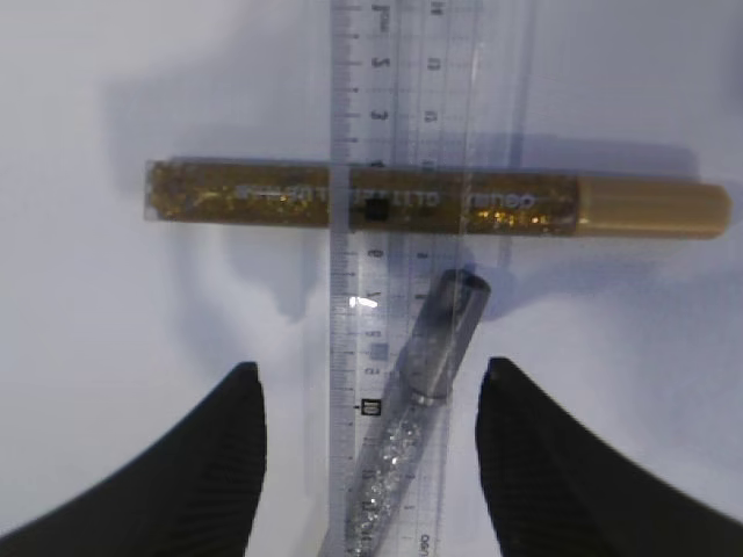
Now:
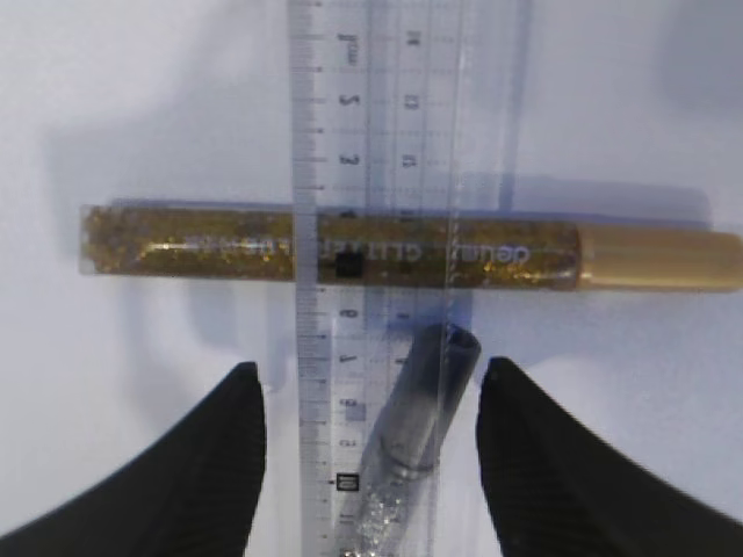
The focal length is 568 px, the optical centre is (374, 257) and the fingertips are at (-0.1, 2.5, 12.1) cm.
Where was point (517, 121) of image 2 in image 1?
[527, 78]
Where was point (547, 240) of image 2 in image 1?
[550, 189]
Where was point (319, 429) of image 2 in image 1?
[347, 359]
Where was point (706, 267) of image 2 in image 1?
[692, 212]
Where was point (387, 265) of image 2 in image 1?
[409, 210]
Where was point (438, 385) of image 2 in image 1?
[451, 325]
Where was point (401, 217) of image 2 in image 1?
[422, 167]
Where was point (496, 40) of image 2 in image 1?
[509, 11]
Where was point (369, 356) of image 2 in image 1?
[392, 292]
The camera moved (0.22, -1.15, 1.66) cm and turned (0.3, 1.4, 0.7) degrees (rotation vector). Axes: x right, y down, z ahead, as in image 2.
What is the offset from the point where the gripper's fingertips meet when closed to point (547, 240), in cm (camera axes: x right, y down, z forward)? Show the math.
In image 1: (550, 189)
Lens distortion: small
Without the rotation = (550, 189) rotated by (-0.3, -1.4, -0.7) degrees = (534, 190)
Parallax in y = 190 - 240 = -50 px
Pixels from centre = 190 - 257 = -67 px
Depth = (focal length × move down - pixels from centre × move ahead) / parallax = (568 × (-1.15) - (-67) × 1.66) / (-50) = (-653.2 - (-111.22)) / (-50) = -541.98 / (-50) = 10.8 cm
Right of the camera = (x - centre x) × depth / focal length = (547 - 374) × 10.8 / 568 = 3.3 cm
Down from the camera = (y - centre y) × depth / focal length = (240 - 257) × 10.8 / 568 = -0.3 cm
Offset = (right, down, depth) - fingertips = (3.3, -0.3, 10.8) - (-0.1, 2.5, 12.1) = (3.4, -2.8, -1.3) cm
Between the fingers? no
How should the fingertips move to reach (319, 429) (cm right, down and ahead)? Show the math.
In image 1: (347, 359)
Lens distortion: small
Without the rotation = (347, 359) rotated by (-0.3, -1.4, -0.7) degrees = (334, 363)
Parallax in y = 363 - 429 = -66 px
Pixels from centre = 363 - 257 = 106 px
Depth = (focal length × move down - pixels from centre × move ahead) / parallax = (568 × (-1.15) - 106 × 1.66) / (-66) = (-653.2 - 175.96) / (-66) = -829.16 / (-66) = 12.6 cm
Right of the camera = (x - centre x) × depth / focal length = (319 - 374) × 12.6 / 568 = -1.2 cm
Down from the camera = (y - centre y) × depth / focal length = (429 - 257) × 12.6 / 568 = 3.8 cm
Offset = (right, down, depth) - fingertips = (-1.2, 3.8, 12.6) - (-0.1, 2.5, 12.1) = (-1.1, 1.3, 0.5) cm
Between the fingers? maybe
